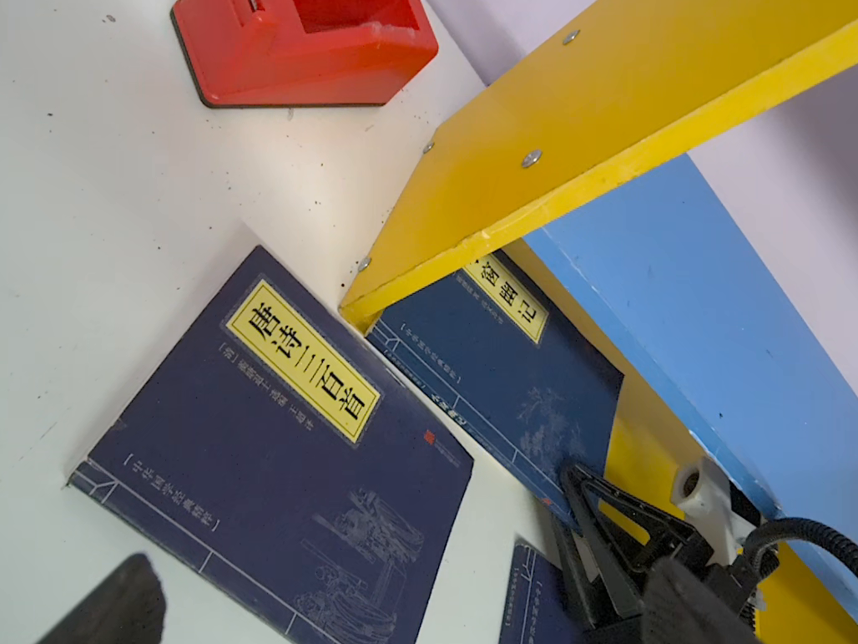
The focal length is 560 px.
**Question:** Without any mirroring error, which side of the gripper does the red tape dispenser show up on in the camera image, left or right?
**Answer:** left

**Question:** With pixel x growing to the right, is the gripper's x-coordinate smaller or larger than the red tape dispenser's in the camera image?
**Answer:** larger

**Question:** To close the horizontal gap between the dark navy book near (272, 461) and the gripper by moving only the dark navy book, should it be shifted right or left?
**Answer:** right

